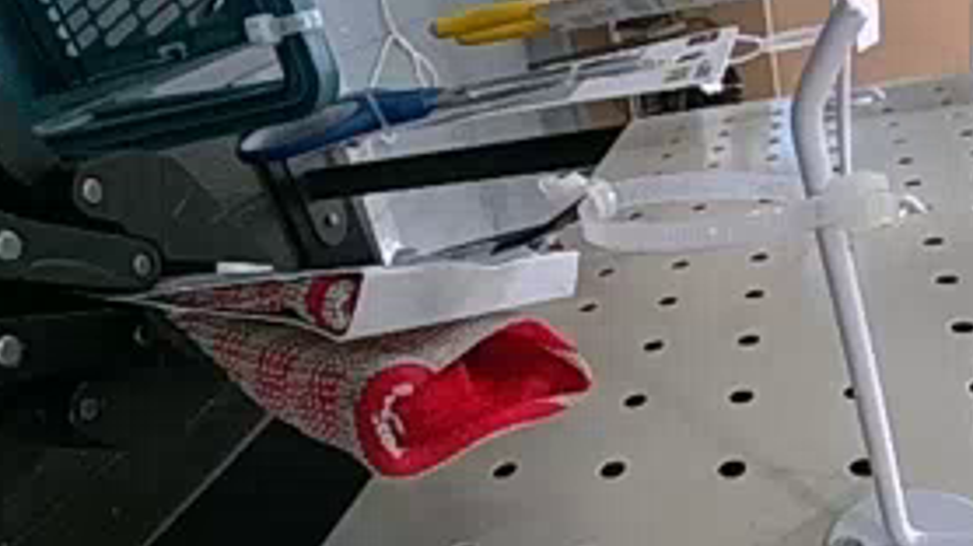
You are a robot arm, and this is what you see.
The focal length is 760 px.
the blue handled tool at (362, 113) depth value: 30.2 centimetres
